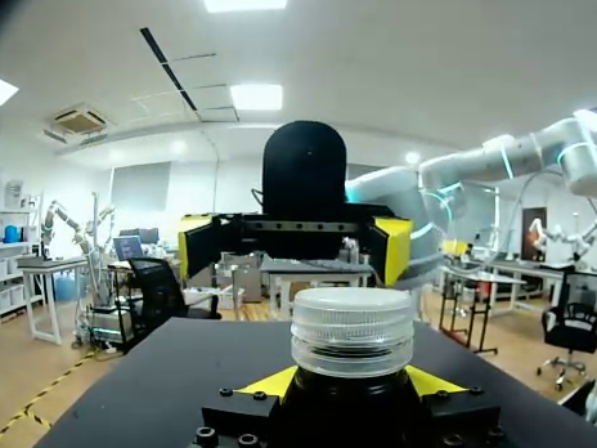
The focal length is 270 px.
Input: Let me check the distance from the surface at (511, 76) to the cap at (353, 328).
Output: 271 cm
Input: Let me check the distance from the surface at (453, 84) to the surface at (387, 126).
Output: 127 cm
Input: Let me check the distance from the surface at (120, 182) to the surface at (416, 43).
Output: 539 cm
Input: Let me check the distance from the surface at (524, 431) to the surface at (535, 186).
Output: 637 cm
